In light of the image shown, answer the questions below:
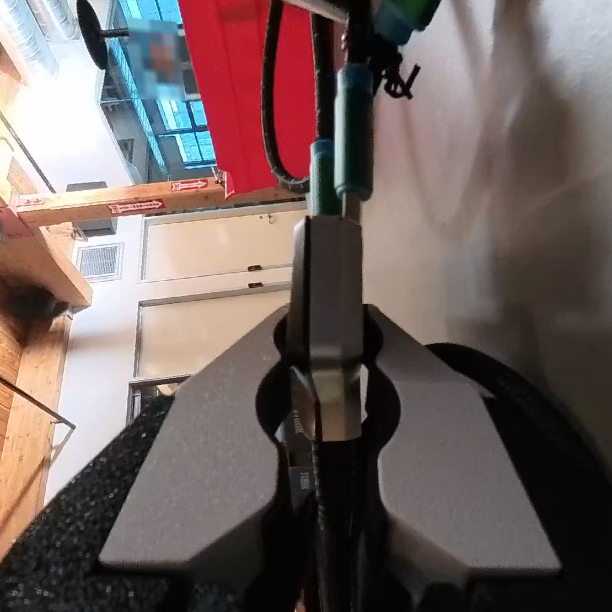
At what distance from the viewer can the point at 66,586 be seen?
0.189 feet

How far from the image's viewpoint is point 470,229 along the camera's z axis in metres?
0.133

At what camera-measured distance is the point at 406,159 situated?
0.194m

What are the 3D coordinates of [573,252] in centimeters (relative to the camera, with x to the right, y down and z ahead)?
(5.2, -1.0, 8.6)

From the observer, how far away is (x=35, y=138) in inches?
189.98

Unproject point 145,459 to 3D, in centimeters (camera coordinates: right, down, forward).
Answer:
(-2.8, 2.8, 7.8)

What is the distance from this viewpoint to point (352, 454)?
0.118 m

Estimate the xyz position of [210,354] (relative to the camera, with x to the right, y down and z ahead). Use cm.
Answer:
(-95.8, 53.4, 458.4)

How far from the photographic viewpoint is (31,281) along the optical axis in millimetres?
4471

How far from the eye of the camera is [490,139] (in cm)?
11.7

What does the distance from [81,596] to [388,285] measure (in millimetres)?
218

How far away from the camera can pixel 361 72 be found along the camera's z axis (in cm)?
12.3

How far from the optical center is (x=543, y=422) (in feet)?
0.299
